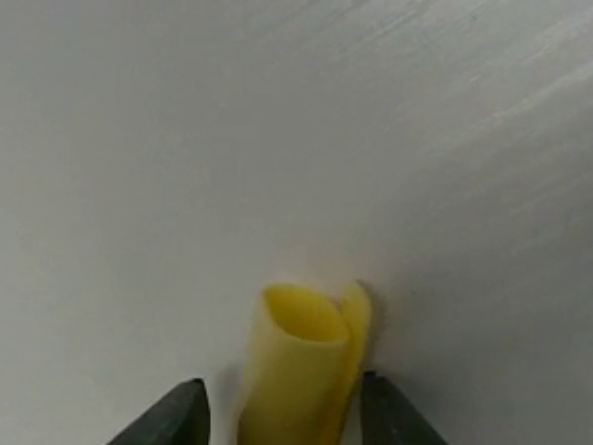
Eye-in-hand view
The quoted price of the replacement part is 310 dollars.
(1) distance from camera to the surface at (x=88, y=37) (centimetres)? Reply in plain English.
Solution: 15.2cm from the camera.
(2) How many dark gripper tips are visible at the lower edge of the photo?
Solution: Two gripper tips
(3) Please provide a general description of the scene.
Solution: A yellow cylindrical object with a narrow strip along one side appears near the bottom of the view, by the dark tips of a gripper. Behind it is a plain, pale grey surface with faint streaks of light towards the upper right.
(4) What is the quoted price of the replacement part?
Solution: The quoted price of the replacement part is 310 dollars.
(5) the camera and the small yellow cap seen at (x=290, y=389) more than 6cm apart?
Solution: yes
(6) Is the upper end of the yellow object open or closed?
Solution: The upper end of the yellow object is open.
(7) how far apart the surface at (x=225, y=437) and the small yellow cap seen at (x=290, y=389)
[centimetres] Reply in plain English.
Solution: The distance is about 3.3cm.
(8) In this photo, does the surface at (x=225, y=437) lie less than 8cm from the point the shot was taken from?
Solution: no
